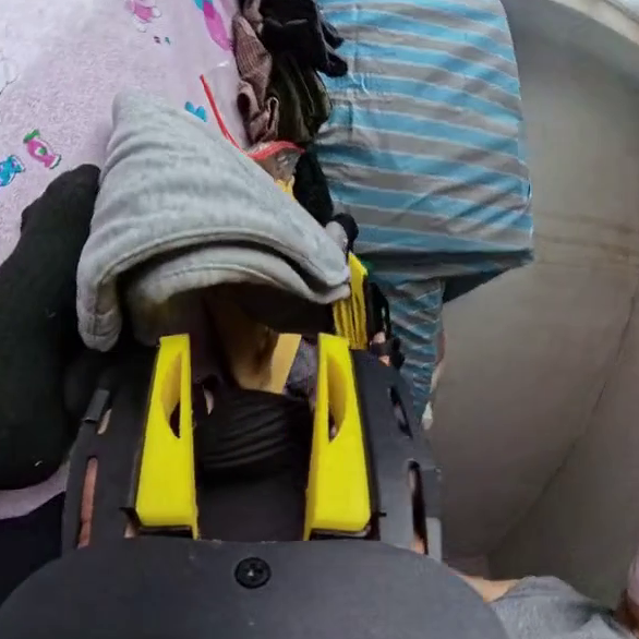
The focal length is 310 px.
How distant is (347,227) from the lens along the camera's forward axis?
121.9 centimetres

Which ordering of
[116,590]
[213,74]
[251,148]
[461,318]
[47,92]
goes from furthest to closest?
[461,318], [251,148], [213,74], [47,92], [116,590]

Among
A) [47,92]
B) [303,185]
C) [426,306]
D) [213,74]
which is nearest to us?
[47,92]

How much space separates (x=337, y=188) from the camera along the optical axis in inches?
49.57

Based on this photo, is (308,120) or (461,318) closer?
(308,120)

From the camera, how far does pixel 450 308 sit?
2.050 m

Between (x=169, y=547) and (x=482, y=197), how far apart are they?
1553mm

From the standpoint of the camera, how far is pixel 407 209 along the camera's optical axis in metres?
1.281

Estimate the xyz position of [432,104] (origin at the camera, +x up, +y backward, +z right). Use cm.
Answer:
(89.3, -110.7, 52.3)

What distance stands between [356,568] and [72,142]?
0.369 metres

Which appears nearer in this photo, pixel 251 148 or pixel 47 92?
pixel 47 92

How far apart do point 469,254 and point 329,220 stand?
692mm

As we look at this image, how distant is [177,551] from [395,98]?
4.826 feet

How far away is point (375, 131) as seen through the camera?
1.149 m

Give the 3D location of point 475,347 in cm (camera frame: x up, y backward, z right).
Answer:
(-18.2, -212.5, 114.3)

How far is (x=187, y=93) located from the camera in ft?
1.476

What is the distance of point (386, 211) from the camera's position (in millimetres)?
1287

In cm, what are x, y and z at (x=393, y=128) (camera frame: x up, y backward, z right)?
(77.8, -114.5, 33.8)

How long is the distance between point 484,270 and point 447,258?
9.85 inches

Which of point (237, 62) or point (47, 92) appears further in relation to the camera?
point (237, 62)

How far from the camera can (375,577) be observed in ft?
0.150

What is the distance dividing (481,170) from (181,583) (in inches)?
61.35

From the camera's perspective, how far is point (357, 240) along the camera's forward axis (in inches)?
53.77
